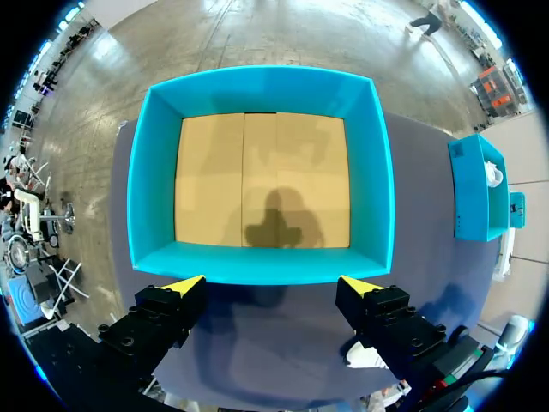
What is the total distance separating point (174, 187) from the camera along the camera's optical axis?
1.102 feet

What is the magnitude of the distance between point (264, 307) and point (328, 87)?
434 millimetres

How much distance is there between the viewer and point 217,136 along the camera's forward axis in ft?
1.10

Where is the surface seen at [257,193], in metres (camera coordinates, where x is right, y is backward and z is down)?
(-0.029, -0.338, -0.031)

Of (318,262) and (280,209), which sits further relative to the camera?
(280,209)

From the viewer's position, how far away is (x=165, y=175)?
11.69 inches

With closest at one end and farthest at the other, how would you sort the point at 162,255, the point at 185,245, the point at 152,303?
the point at 152,303 → the point at 162,255 → the point at 185,245

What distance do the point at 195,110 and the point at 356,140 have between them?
0.33 metres

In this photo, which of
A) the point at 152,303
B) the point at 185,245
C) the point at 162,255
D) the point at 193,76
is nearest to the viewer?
the point at 152,303

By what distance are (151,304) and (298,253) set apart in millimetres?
264

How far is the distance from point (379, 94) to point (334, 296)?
1531 millimetres

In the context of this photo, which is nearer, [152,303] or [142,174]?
[152,303]

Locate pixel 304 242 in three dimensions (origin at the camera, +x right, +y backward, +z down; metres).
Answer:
(0.060, -0.338, 0.061)

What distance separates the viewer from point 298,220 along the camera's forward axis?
0.34 m

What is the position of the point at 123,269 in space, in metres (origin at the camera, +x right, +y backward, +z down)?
(-0.397, -0.338, 0.158)

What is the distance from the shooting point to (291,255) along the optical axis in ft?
0.97

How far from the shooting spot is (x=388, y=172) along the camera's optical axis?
20.5 centimetres

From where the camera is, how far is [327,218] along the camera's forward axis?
339 mm

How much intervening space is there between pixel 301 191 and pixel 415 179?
0.30 m

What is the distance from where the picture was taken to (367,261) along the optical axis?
243 mm

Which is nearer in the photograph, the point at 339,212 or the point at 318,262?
the point at 318,262

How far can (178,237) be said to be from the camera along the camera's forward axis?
33.7 cm

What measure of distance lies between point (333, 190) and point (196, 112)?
326 mm
